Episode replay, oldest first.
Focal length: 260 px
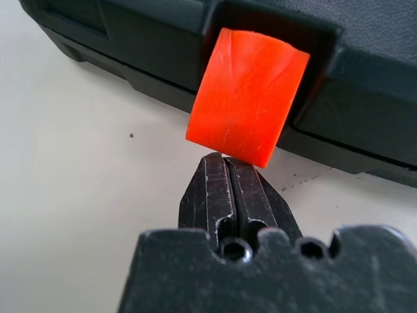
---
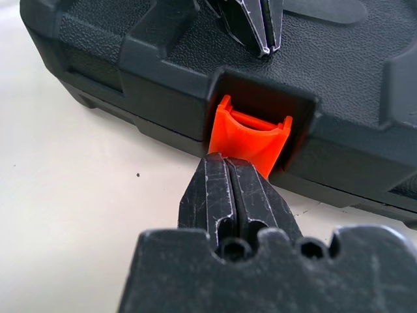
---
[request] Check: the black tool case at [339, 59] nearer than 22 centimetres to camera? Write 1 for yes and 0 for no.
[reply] 1
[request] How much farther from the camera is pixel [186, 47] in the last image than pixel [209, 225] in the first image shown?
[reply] 4 centimetres
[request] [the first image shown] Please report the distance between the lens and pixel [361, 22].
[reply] 7 centimetres
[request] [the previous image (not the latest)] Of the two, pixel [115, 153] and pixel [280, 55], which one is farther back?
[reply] Pixel [115, 153]
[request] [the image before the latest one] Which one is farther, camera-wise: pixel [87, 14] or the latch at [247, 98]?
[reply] Pixel [87, 14]
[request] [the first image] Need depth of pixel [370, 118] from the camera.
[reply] 8 centimetres
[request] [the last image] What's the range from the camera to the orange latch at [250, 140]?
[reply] 9 centimetres
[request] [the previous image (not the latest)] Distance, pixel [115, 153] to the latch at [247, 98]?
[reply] 8 centimetres
